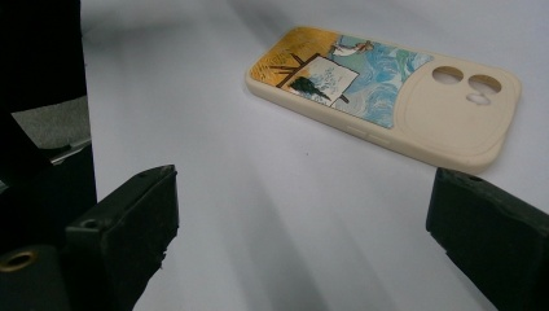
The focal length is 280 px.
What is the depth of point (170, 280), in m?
0.145
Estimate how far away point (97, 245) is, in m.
0.057
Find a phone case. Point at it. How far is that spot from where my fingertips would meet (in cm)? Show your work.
Where the fingertips would meet: at (296, 171), depth ≈ 11.2 cm
Phone case: at (426, 103), depth ≈ 16.8 cm
Forward = object depth - fingertip depth = 16.8 - 11.2 = 5.6 cm
Right of the fingertips ≈ 8.3 cm
Down from the fingertips ≈ -3.8 cm
Distance = √(forward² + right² + down²) = √(5.6² + 8.3² + (-3.8)²) = 10.7 cm
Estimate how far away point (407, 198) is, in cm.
14.9
